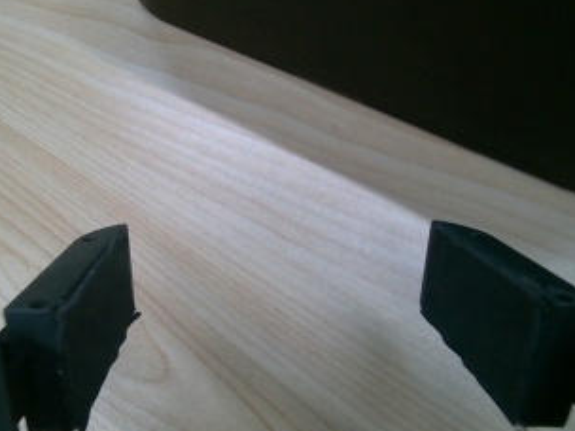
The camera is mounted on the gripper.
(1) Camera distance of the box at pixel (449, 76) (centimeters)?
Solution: 13.4
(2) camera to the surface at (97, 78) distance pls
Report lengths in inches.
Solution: 6.7
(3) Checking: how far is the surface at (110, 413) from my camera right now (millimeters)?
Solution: 113
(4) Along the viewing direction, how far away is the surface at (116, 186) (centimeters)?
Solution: 14.6
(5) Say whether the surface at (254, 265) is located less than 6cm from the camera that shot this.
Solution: No.
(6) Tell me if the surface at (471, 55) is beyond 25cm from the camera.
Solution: No.
